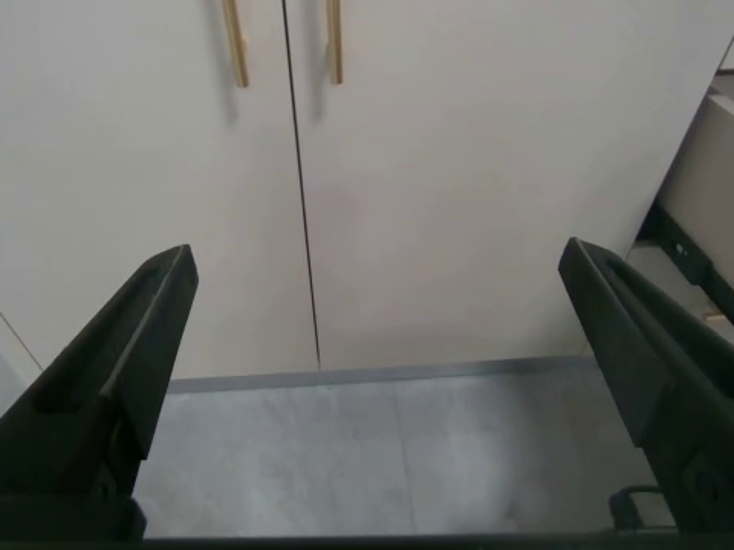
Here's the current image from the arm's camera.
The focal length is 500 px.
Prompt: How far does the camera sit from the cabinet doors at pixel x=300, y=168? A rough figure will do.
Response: Roughly 19 inches.

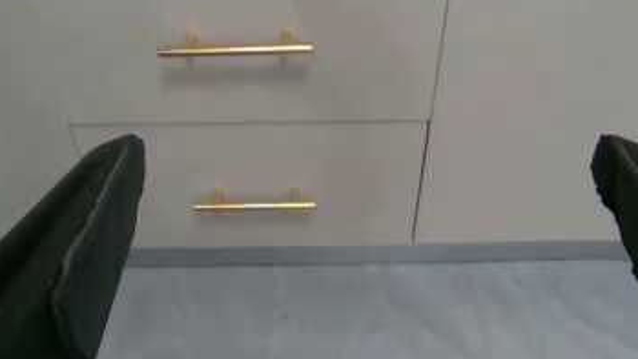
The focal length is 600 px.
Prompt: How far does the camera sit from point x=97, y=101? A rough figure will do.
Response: Roughly 25 inches.

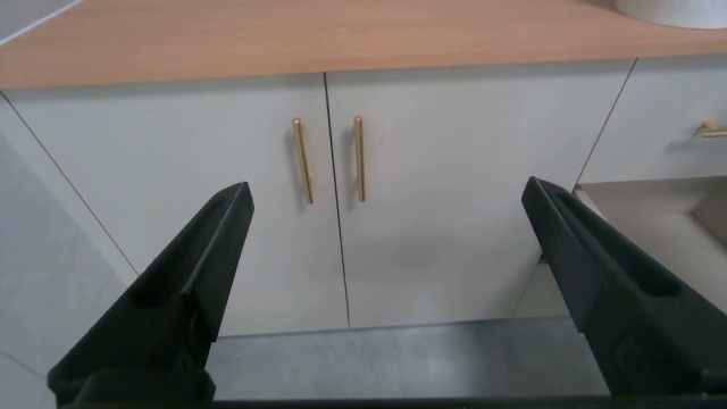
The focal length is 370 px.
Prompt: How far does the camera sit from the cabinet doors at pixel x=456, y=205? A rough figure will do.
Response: Roughly 24 inches.

